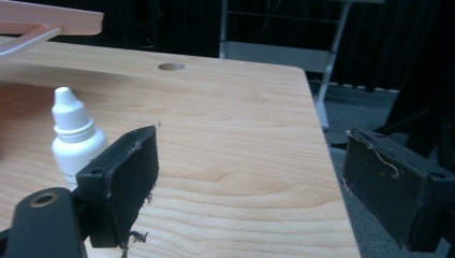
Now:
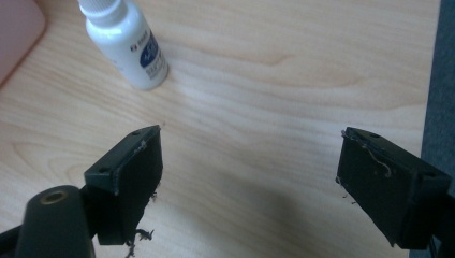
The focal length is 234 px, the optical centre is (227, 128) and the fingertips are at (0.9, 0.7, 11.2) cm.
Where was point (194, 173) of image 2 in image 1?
out of view
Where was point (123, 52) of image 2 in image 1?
[81, 164]
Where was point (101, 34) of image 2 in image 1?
[65, 148]
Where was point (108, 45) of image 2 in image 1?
[69, 157]
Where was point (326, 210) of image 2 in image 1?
out of view
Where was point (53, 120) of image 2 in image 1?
out of view
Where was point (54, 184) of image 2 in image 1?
out of view
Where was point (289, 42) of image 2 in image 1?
[228, 164]
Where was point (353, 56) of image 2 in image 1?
[279, 170]
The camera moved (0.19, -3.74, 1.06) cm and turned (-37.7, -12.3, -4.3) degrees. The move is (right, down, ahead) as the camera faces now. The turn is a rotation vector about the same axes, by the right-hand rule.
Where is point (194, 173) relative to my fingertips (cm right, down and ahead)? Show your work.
Match in image 1: out of view, so can't triangulate
Estimated depth ≈ 14.2 cm
Right of the camera = (x - centre x) · depth / focal length = (194 - 227) · 14.2 / 234 = -2.0 cm
Down from the camera = (y - centre y) · depth / focal length = (173 - 128) · 14.2 / 234 = 2.7 cm
From the fingertips = (right, down, depth) - fingertips = (-2.0, 2.7, 14.2) - (0.9, 0.7, 11.2) = (-2.9, 2.0, 3.0) cm
Between the fingers? no
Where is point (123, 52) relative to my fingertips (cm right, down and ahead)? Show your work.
Match in image 1: (81, 164)
Lens distortion: small
With the camera's turn undone = (81, 164) rotated by (37.7, 12.3, 4.3) degrees = (134, -7)
Disparity in y = -7 - 52 = -59 px
Pixels from centre = -7 - 128 = -135 px
Depth = (focal length · move down - pixels from centre · move ahead) / disparity = (234 · (-3.74) - (-135) · 1.06) / (-59) = (-875.16 - (-143.1)) / (-59) = -732.06 / (-59) = 12.4 cm
Right of the camera = (x - centre x) · depth / focal length = (123 - 227) · 12.4 / 234 = -5.5 cm
Down from the camera = (y - centre y) · depth / focal length = (52 - 128) · 12.4 / 234 = -4.0 cm
From the fingertips = (right, down, depth) - fingertips = (-5.5, -4.0, 12.4) - (0.9, 0.7, 11.2) = (-6.4, -4.7, 1.2) cm
Between the fingers? no
